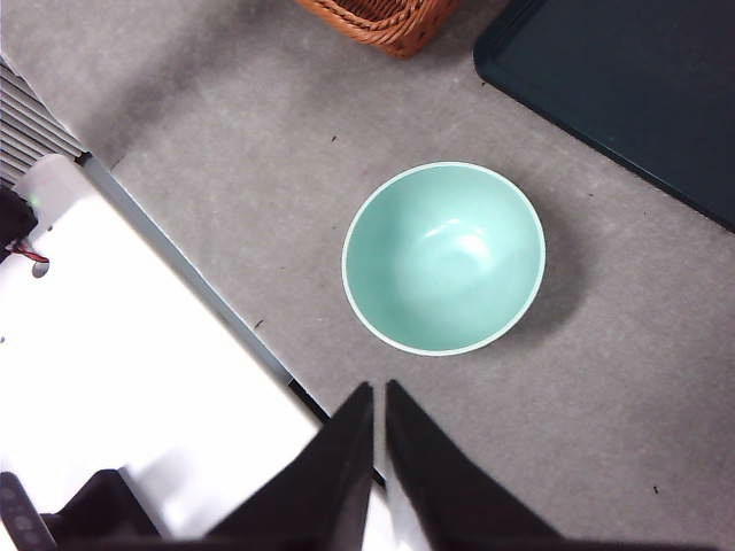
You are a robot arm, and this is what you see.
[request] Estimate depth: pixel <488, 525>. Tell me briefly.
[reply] The estimated depth of pixel <488, 525> from the camera is 6.8 centimeters.
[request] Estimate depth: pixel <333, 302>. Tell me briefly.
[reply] The estimated depth of pixel <333, 302> from the camera is 37.5 centimeters.
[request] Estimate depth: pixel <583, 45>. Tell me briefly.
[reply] The estimated depth of pixel <583, 45> from the camera is 37.2 centimeters.
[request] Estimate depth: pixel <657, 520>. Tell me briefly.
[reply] The estimated depth of pixel <657, 520> from the camera is 28.1 centimeters.
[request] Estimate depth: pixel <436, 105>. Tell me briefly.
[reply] The estimated depth of pixel <436, 105> from the camera is 39.7 centimeters.
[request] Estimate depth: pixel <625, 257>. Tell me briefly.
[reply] The estimated depth of pixel <625, 257> from the camera is 32.6 centimeters.
